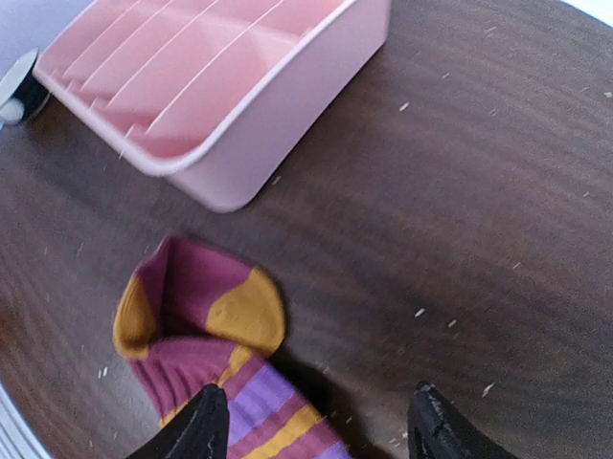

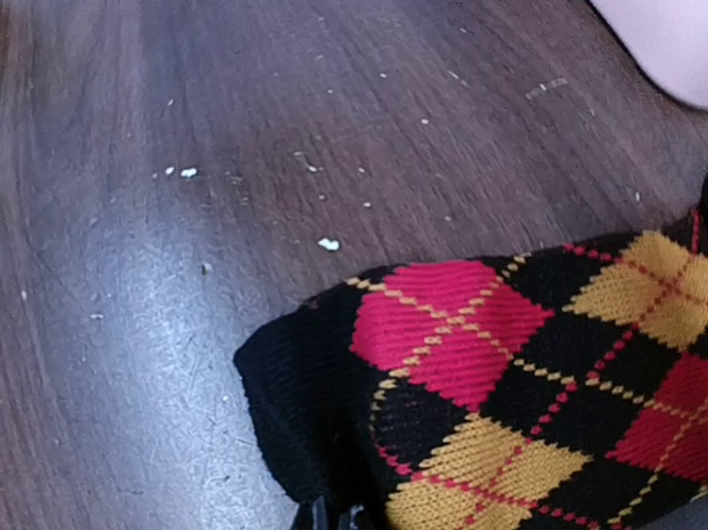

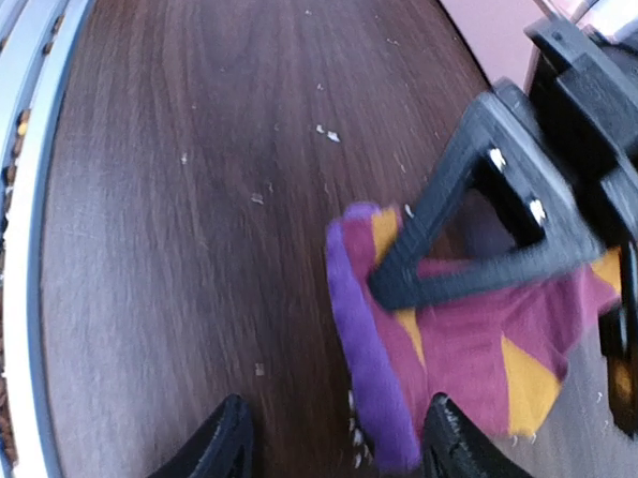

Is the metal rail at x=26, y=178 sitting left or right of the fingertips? I'm going with left.
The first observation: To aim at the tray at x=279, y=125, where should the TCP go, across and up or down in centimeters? I'd say 2.1 centimeters to the left and 6.7 centimeters up.
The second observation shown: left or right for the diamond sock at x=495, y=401 Looks like right.
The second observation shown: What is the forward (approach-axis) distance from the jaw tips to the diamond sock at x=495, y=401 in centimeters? 1.1 centimeters or so.
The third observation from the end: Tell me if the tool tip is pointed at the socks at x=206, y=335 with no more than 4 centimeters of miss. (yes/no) No.
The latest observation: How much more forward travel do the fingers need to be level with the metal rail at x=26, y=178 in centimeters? Estimated 3.9 centimeters.
